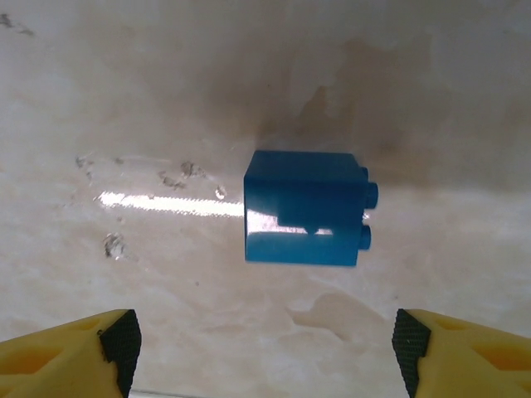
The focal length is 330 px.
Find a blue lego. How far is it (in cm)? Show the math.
Location: (307, 199)
Edges: (245, 206), (363, 210)
Size in the image = sqrt((363 - 245)^2 + (210 - 206)^2) = 118 px
Real size ≈ 3.7 cm
Depth = focal length * real size / size in the image = 330 * 3.7 / 118 = 10.3 cm
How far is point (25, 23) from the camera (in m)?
0.117
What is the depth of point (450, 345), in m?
0.068
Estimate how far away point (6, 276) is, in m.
0.168
